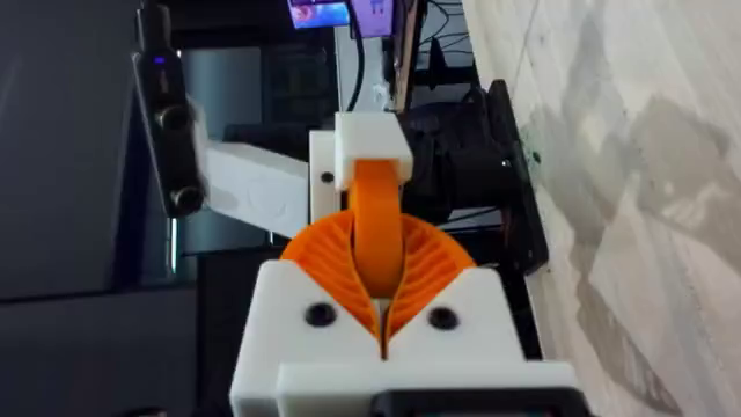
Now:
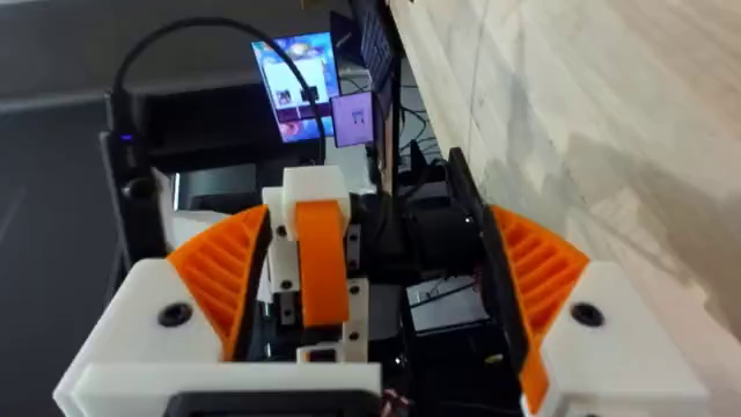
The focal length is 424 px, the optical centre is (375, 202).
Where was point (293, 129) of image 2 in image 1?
[306, 13]
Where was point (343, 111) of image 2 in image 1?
[361, 0]
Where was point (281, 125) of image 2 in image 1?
[293, 8]
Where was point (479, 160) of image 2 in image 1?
[526, 100]
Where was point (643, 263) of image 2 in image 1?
[705, 259]
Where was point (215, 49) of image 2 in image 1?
out of view
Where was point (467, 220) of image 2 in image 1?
[503, 163]
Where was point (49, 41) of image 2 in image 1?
out of view
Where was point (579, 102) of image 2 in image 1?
[672, 74]
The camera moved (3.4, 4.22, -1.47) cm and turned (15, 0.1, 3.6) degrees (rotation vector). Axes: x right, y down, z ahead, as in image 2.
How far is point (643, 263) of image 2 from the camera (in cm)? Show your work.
Match in image 1: (705, 259)
Lens distortion: small
Without the rotation = (705, 259) rotated by (-15, -0.1, -3.6) degrees = (732, 356)
Shift in y = 356 - 263 = 93 px
Pixels from centre = 356 - 202 = 154 px
Depth = (focal length · move down - pixels from centre · move ahead) / shift = (424 · 4.22 - 154 · (-1.47)) / 93 = (1789.28 - (-226.38)) / 93 = 2015.66 / 93 = 21.7 cm
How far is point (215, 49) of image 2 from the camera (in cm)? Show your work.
Match in image 1: out of view, so can't triangulate
Estimated depth ≈ 178.6 cm
